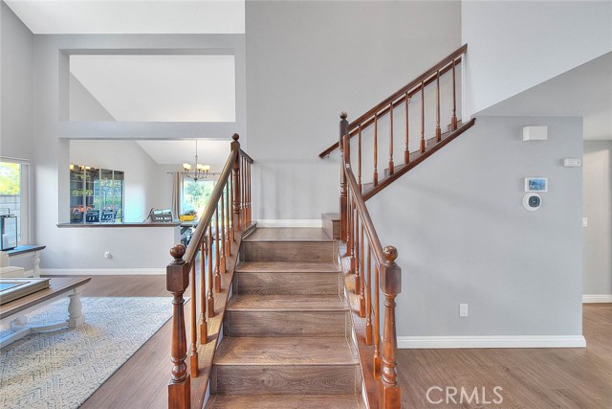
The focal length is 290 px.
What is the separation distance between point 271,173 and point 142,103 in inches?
176

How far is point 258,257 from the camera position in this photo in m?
2.73

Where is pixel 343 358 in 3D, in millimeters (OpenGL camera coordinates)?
(243, -990, -1843)

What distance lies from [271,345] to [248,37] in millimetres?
3726

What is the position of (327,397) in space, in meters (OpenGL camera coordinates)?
(0.13, -1.20, -1.77)

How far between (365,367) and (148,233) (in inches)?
180

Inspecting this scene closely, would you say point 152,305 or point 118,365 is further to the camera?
point 152,305

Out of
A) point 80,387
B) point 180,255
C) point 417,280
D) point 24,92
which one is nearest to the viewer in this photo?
point 180,255

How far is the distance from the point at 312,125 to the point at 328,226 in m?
1.56

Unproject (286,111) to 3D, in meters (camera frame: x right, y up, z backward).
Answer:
(-0.27, 1.27, -3.91)

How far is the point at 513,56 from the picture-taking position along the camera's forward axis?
7.20 ft

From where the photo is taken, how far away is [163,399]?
6.56 feet

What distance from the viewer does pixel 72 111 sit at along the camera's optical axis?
5.87 meters

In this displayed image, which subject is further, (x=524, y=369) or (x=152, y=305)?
(x=152, y=305)

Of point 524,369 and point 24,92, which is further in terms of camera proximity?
point 24,92

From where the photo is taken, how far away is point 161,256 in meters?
5.03

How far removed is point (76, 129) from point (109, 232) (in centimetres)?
180

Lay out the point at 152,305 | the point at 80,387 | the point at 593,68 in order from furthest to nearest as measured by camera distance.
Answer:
the point at 152,305
the point at 80,387
the point at 593,68

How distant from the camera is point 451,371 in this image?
8.07 ft

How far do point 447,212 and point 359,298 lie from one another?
138cm

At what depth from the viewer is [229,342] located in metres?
2.03

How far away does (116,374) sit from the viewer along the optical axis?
2.29 meters

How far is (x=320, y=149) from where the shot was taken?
3.94 metres
